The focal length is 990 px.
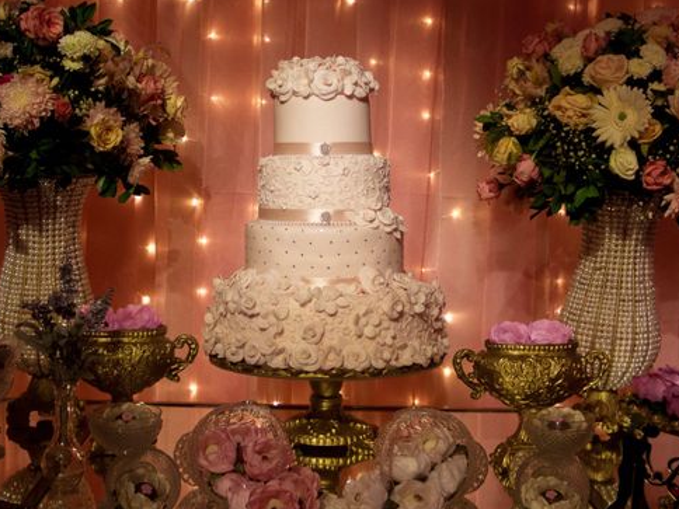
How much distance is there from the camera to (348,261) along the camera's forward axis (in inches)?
78.0

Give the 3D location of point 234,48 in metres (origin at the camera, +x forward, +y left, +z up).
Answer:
(2.53, 0.27, 0.53)

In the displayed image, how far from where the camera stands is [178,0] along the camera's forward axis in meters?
2.49

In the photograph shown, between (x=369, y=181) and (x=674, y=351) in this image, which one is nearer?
(x=369, y=181)

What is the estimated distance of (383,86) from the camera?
255 centimetres

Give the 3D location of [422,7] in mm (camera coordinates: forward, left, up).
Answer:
(2537, -214, 634)

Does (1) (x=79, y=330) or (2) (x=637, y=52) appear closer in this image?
(1) (x=79, y=330)

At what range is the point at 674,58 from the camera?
2.01 meters

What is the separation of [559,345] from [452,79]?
0.87m

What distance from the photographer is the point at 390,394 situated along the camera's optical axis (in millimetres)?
2614

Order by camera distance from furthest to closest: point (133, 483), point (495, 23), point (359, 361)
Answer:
point (495, 23) > point (359, 361) > point (133, 483)

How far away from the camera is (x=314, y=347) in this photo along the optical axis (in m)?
1.89

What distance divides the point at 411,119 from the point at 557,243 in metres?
0.51

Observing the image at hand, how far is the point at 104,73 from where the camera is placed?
200 centimetres

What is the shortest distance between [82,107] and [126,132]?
0.34 ft

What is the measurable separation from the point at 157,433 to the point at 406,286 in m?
0.57

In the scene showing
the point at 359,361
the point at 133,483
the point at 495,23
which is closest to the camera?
the point at 133,483

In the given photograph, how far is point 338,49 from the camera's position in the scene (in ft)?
8.22

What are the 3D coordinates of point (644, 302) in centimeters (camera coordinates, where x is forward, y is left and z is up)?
(212, -65, -10)

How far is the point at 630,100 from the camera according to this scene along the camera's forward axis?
6.37 ft

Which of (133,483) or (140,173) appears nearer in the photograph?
(133,483)

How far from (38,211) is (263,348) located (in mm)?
594

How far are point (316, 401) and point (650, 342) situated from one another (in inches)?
28.4
